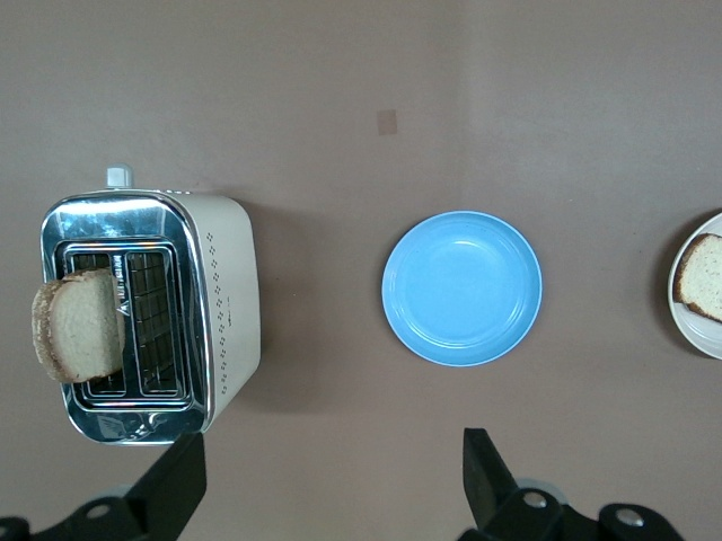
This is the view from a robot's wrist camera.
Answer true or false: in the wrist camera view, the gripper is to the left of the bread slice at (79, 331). False.
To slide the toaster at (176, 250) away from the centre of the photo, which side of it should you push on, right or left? Right.
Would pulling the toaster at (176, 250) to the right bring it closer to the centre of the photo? Yes.
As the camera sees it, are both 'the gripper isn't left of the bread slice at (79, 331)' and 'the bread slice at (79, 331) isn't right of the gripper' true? Yes.
